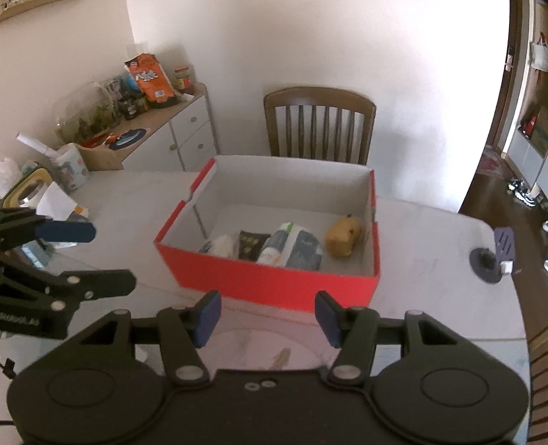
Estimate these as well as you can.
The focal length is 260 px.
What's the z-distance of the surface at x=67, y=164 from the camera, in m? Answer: 0.59 metres.
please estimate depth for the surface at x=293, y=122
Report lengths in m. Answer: 1.10 metres.
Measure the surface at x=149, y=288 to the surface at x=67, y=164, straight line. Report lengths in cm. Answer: 52 centimetres.
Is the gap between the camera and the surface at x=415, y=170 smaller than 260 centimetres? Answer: Yes.
